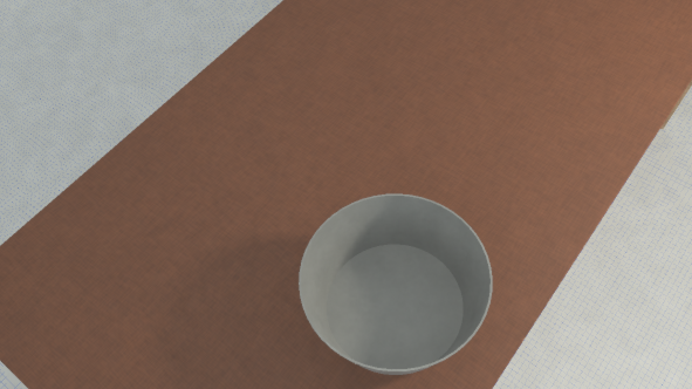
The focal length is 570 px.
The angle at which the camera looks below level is 58°.
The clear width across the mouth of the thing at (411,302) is 232mm.
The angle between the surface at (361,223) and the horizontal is 78°.
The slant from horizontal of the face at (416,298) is 0°.
